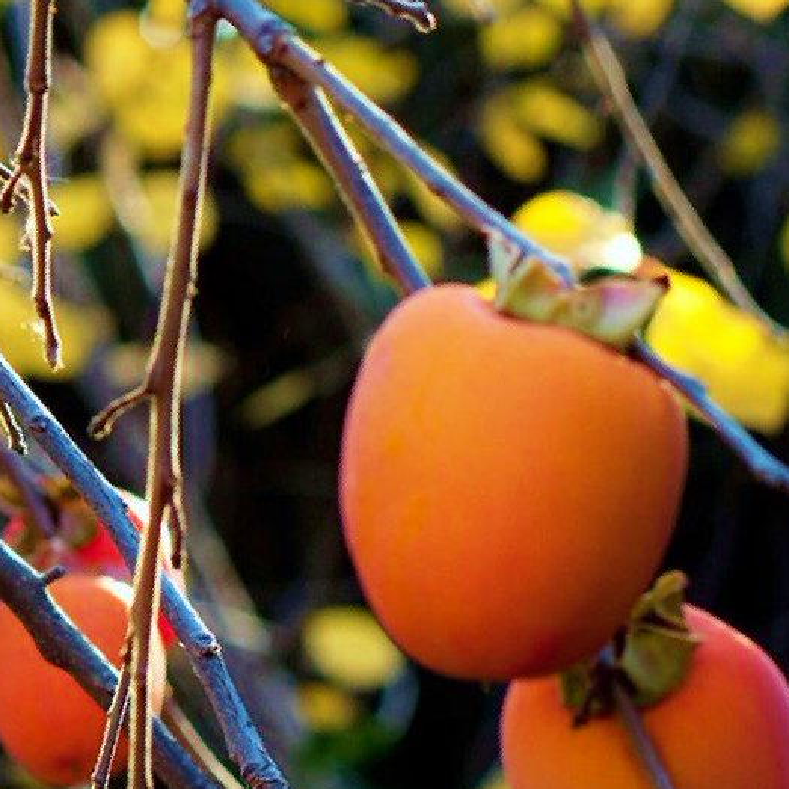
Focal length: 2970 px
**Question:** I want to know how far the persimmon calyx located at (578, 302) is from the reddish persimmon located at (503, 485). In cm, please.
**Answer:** 4.1cm

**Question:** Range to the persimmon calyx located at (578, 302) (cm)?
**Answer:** 59.5cm

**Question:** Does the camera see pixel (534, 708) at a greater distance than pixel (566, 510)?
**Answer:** yes

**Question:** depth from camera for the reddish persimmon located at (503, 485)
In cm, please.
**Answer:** 58.6cm

